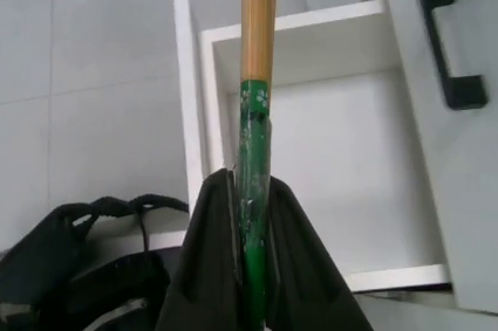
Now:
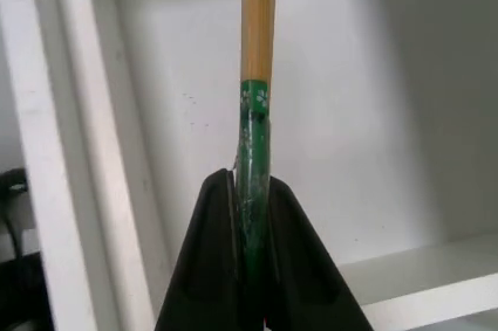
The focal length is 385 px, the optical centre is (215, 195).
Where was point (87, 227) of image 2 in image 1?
hidden
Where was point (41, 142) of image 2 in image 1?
[190, 182]
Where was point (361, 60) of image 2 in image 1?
[385, 141]
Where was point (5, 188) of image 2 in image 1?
[141, 206]
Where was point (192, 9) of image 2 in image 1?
[273, 105]
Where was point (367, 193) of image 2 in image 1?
[379, 231]
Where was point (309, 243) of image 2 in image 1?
on the gripper
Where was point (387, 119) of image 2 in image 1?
[399, 182]
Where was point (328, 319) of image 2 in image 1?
on the gripper
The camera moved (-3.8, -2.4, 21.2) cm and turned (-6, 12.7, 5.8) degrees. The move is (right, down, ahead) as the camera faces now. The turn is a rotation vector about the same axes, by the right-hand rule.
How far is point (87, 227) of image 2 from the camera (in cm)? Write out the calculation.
Same point in image 1: hidden, so can't triangulate
Depth by eye ≈ 18.7 cm
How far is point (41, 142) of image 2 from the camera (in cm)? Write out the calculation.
Same point in image 1: (190, 182)
Lens distortion: small
Without the rotation = (190, 182) rotated by (6, -12.7, -5.8) degrees = (98, 147)
Disparity in x = 98 - 41 = 57 px
Pixels from centre = 98 - 215 = -117 px
Depth = (focal length · move right - pixels from centre · move ahead) / disparity = (385 · (-3.8) - (-117) · 21.2) / 57 = (-1463 - (-2480.4)) / 57 = 1017.4 / 57 = 17.8 cm
